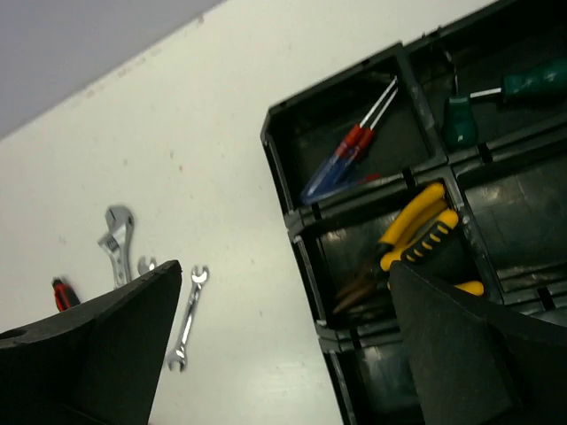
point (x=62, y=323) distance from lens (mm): 83
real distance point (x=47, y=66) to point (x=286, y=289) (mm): 498
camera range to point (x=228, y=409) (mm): 438
